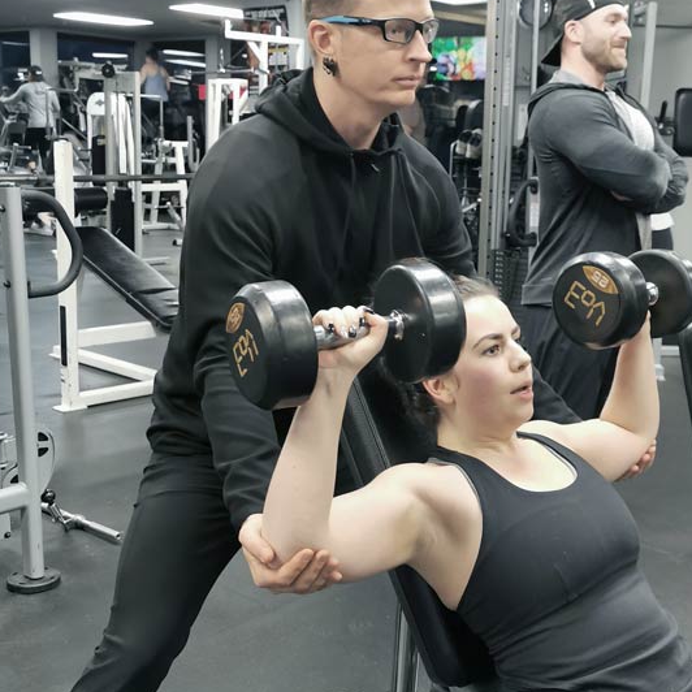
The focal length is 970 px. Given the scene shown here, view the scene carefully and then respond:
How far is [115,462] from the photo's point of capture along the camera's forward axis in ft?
11.5

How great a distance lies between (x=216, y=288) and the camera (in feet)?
4.10

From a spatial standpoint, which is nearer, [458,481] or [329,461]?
[329,461]

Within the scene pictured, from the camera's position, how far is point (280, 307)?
0.84 m

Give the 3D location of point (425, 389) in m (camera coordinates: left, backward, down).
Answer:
(-0.11, -1.27, 0.06)

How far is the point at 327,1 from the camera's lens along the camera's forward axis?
4.30ft

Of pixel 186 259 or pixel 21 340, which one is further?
pixel 21 340

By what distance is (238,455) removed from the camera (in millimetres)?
1152

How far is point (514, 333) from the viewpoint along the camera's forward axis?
4.03 feet

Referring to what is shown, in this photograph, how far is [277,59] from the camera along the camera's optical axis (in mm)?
5464

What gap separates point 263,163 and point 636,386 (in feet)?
2.06

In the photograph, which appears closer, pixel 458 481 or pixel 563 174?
pixel 458 481

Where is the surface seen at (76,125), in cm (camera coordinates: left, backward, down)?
(378, -1356, -309)

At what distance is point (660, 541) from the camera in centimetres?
283

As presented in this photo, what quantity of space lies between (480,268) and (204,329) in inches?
86.7

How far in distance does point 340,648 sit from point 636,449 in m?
1.08

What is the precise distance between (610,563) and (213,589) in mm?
1564

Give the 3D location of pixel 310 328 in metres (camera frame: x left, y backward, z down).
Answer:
(0.03, -0.84, -0.02)

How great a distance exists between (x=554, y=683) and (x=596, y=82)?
71.3 inches

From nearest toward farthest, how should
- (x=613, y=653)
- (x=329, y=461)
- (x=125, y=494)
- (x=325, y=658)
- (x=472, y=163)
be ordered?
(x=329, y=461) → (x=613, y=653) → (x=325, y=658) → (x=125, y=494) → (x=472, y=163)

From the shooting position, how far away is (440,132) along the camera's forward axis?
29.5 feet

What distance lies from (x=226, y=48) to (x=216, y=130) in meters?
9.44

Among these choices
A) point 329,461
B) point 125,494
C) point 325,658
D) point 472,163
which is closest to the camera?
point 329,461
